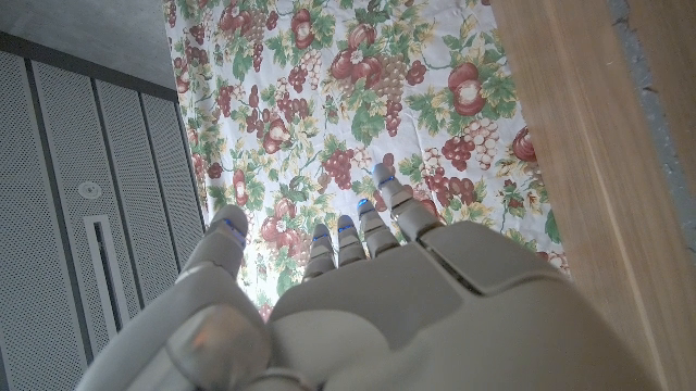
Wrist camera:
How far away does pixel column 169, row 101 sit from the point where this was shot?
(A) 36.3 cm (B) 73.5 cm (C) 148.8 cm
(C)
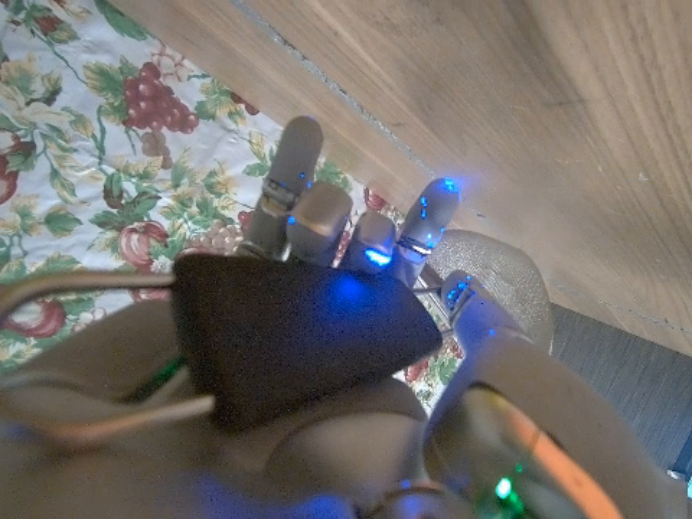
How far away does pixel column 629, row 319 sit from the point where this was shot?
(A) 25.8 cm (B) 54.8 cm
(B)
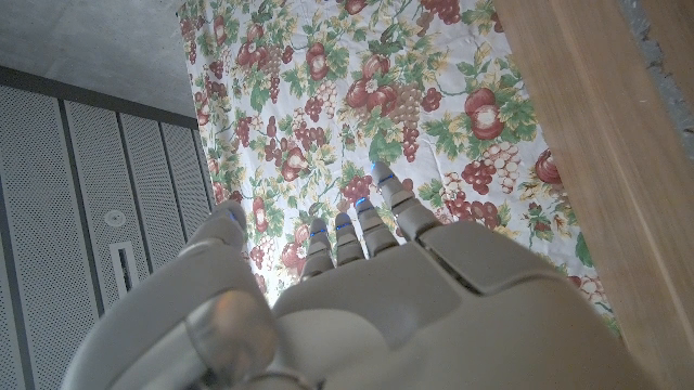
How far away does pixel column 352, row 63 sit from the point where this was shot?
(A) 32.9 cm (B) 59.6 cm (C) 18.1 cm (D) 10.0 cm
(B)
